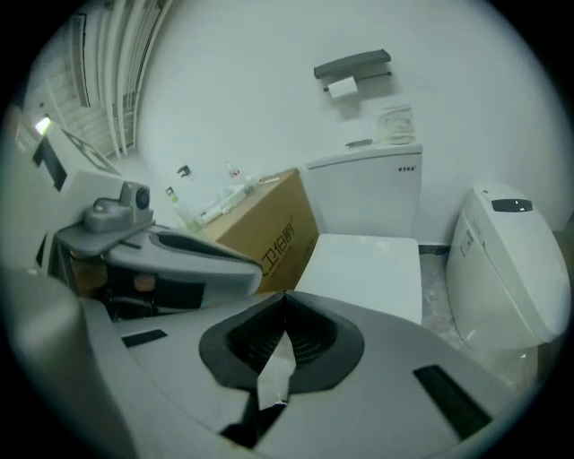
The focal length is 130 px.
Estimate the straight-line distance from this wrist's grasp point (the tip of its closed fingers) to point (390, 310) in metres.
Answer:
0.337

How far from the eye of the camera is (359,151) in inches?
12.81

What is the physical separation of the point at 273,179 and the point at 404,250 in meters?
0.677

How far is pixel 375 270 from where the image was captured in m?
0.347

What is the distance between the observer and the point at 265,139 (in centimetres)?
70.5

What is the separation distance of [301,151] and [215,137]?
0.696 metres

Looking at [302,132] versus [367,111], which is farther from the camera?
[302,132]

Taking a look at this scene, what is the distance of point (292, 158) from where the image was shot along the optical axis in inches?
28.20

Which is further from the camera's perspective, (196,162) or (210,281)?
(196,162)

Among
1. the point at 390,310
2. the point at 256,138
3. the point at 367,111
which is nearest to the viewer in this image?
the point at 390,310

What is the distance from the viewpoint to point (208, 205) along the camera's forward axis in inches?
25.42

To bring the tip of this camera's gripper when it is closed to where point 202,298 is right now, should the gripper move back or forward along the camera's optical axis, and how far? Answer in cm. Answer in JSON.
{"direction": "back", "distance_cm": 4.0}

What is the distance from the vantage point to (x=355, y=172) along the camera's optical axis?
0.367 m

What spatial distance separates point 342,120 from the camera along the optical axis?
1.590 feet

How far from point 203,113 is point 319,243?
47.39 inches

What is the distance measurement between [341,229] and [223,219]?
482 millimetres

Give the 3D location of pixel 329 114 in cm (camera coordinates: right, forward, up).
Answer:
(18.8, 48.9, 50.5)

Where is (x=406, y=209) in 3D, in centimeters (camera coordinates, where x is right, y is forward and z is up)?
(37.5, 34.3, 5.5)

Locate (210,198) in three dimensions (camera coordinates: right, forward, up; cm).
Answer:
(-90.4, 144.2, 33.1)

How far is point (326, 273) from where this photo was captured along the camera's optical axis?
41.3 centimetres

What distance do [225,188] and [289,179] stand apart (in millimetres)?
359

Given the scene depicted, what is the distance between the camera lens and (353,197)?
41.9cm

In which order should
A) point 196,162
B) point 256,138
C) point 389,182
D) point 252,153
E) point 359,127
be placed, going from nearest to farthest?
point 389,182 → point 359,127 → point 256,138 → point 252,153 → point 196,162

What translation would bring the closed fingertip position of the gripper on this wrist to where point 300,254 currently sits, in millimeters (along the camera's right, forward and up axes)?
(84, 667, -106)

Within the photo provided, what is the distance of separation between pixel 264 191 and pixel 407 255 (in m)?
0.609

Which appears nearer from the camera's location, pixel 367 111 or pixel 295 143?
pixel 367 111

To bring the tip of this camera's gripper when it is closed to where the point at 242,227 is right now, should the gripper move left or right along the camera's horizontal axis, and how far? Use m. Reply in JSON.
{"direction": "left", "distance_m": 0.148}
